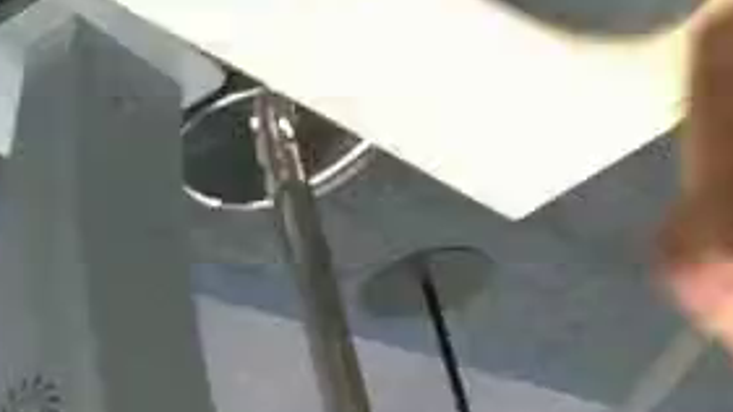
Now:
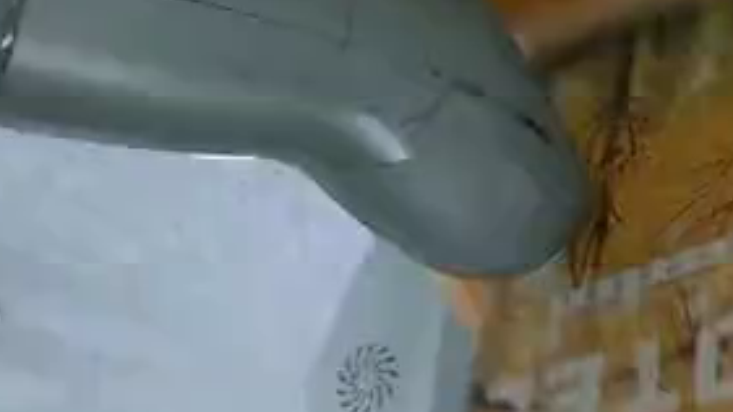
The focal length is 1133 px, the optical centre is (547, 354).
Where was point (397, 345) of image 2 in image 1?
[49, 370]
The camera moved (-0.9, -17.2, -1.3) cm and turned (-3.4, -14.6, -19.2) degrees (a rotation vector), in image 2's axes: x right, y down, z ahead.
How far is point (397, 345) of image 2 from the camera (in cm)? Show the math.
Match in image 1: (49, 370)
Lens distortion: small
Corrected for the turn = (49, 370) rotated by (3.4, 14.6, 19.2) degrees = (390, 197)
Disparity in y = 197 − 345 = -148 px
Pixels from centre = 197 − 354 = -157 px
Depth = (focal length × move down − pixels from centre × move ahead) ÷ disparity = (1133 × (-17.2) − (-157) × (-1.3)) ÷ (-148) = (-19487.6 − 204.1) ÷ (-148) = -19691.7 ÷ (-148) = 133.1 cm
